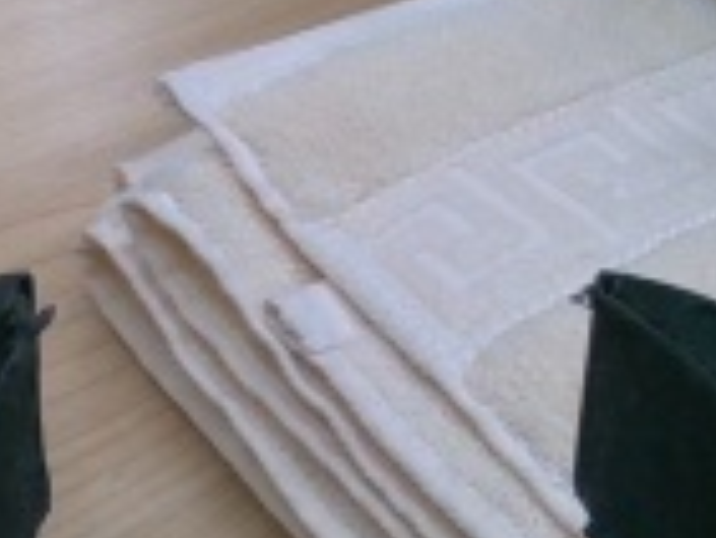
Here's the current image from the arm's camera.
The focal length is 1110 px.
Tell me the distance from the camera to the towel at <540, 296>. -> ~216 millimetres
How far from the camera would you say the surface at <256, 2> is? -> ~339 millimetres
How far apart are the surface at <276, 175> and the surface at <464, 327> in real space, point to point? -> ~51 millimetres
Give the 3D distance separating the towel at <540, 296> and the surface at <256, 2>. -> ~164 millimetres
